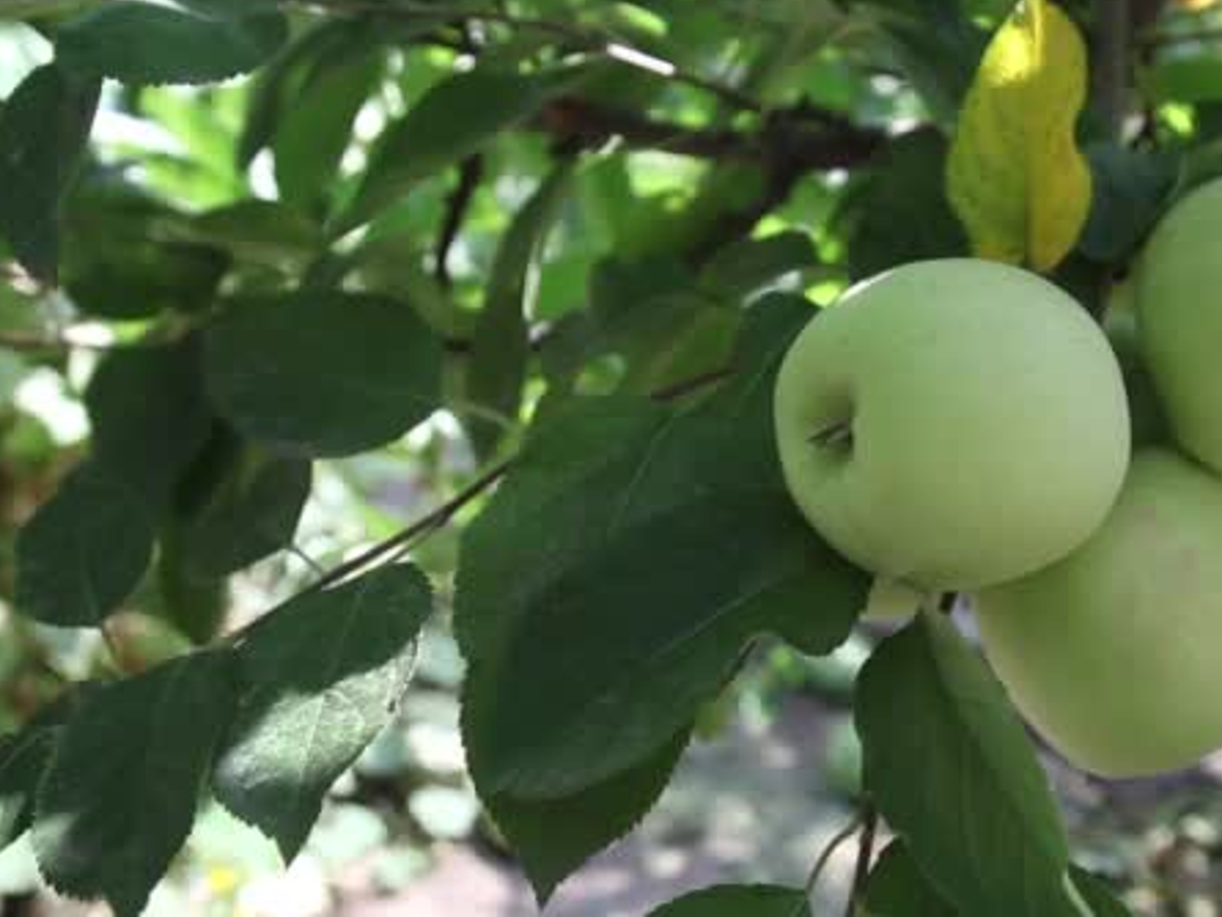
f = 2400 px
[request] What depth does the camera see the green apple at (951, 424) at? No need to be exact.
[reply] 0.45m.
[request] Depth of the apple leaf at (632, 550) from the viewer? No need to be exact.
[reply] 0.47m.
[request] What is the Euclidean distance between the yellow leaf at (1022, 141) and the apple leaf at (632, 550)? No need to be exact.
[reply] 0.12m.
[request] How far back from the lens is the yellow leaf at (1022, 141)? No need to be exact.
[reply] 0.50m.
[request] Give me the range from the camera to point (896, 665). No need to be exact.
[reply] 0.49m.
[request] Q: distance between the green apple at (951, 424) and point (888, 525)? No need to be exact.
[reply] 0.02m.
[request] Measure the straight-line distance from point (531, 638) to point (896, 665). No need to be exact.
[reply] 0.07m.
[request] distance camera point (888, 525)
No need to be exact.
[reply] 0.45m.
